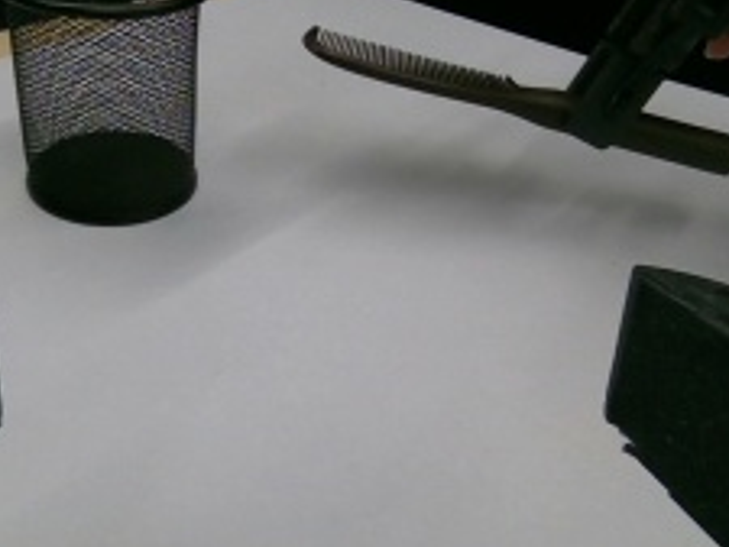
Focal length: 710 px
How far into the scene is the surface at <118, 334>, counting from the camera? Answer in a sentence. Its depth is about 25.6 centimetres.
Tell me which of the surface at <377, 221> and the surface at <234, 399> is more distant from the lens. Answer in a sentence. It would be the surface at <377, 221>.
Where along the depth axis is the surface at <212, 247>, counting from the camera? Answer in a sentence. That's 31.0 centimetres.
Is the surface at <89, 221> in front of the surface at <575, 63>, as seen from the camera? yes
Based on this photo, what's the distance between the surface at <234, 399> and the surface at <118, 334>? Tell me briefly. 5.4 centimetres or so.
